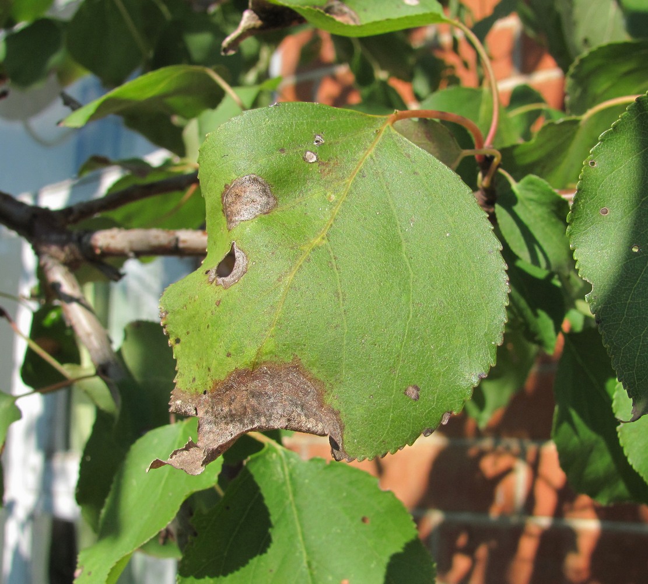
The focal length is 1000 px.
Measured from the camera, the reddish stem at pixel <447, 118> is 171 mm away.
Out of the thin twig at pixel <83, 321> and the green leaf at pixel <332, 284>, the one further from the camera is the thin twig.
The camera sees the surface at <637, 371> at a depth of 140 mm.
The distance between the lens and the surface at <167, 208> is 263 mm.
